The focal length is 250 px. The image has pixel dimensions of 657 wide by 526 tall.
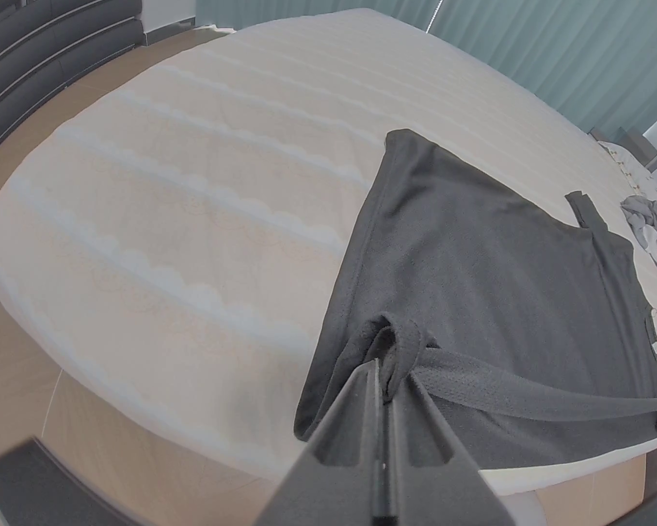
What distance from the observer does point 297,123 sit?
0.260 m

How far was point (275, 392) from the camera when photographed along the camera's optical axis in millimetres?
143

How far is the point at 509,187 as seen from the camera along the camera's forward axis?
288 mm

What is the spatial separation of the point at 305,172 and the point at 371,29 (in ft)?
2.468

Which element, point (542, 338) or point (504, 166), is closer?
point (542, 338)

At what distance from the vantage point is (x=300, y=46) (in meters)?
0.390

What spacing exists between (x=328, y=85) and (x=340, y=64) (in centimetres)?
10.7

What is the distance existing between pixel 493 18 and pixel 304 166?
1.565m

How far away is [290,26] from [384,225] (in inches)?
23.28

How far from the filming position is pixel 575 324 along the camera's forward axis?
0.183 m

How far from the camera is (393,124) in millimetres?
300

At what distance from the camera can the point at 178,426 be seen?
5.05 inches

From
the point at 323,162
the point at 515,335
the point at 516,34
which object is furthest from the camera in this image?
the point at 516,34

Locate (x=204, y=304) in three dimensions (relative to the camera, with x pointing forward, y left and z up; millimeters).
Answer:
(158, 80, -27)

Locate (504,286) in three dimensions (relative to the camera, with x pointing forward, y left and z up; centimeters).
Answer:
(19.3, -15.8, -2.4)

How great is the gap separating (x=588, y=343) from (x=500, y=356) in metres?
0.145

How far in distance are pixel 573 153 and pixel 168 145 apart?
0.992 meters

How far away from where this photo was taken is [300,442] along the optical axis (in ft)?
0.436

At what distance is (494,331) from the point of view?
16.9 cm

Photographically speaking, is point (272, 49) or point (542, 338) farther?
point (272, 49)

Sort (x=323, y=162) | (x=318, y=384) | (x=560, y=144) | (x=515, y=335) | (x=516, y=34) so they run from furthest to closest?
(x=516, y=34) > (x=560, y=144) > (x=323, y=162) > (x=515, y=335) > (x=318, y=384)

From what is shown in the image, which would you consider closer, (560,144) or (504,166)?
(504,166)

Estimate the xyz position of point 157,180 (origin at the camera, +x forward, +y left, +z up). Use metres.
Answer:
(0.191, 0.147, 0.065)
